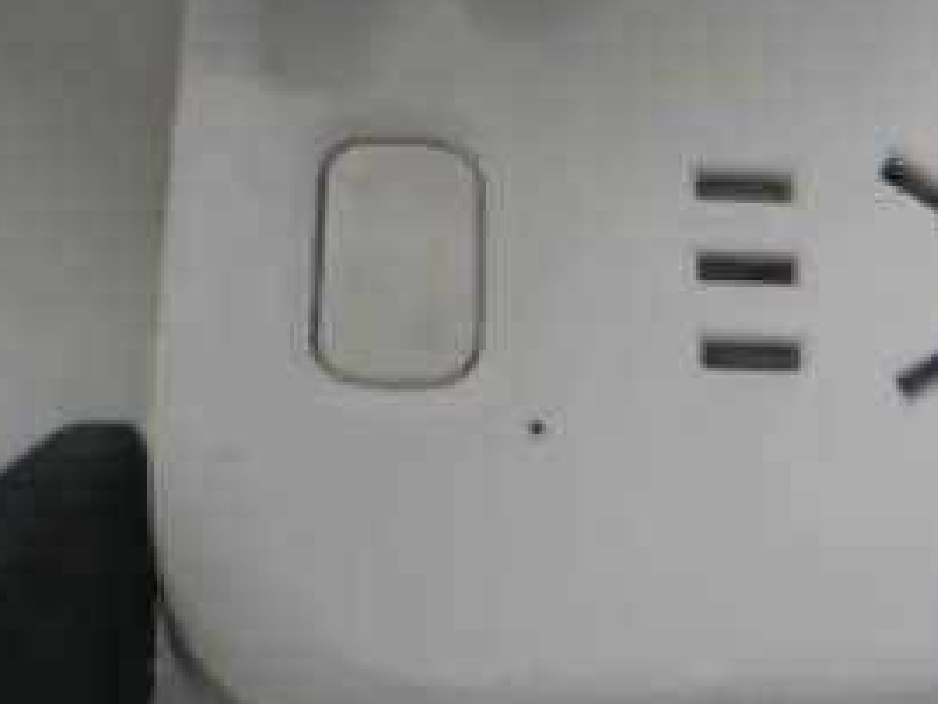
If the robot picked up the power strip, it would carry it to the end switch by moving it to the left in the frame.
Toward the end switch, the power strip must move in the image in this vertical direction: up.
